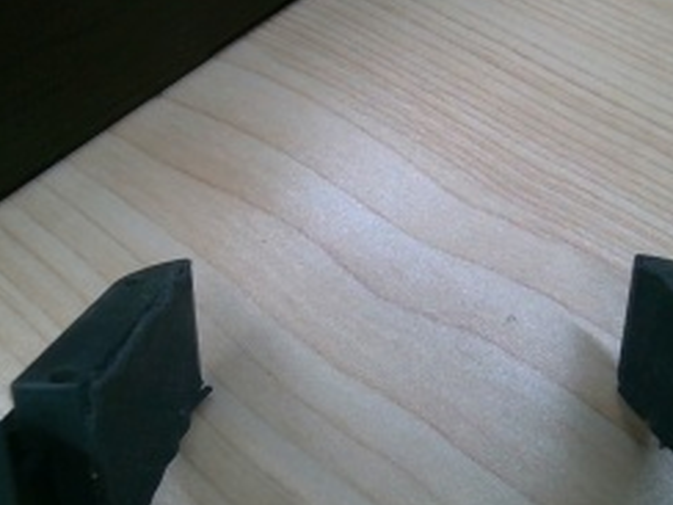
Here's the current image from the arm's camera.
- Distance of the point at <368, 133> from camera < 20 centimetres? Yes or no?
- yes
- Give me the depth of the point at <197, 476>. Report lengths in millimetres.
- 97 millimetres
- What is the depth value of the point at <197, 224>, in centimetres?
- 12.1 centimetres
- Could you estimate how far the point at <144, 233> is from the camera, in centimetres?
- 12.0 centimetres
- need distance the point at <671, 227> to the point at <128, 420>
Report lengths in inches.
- 4.1 inches
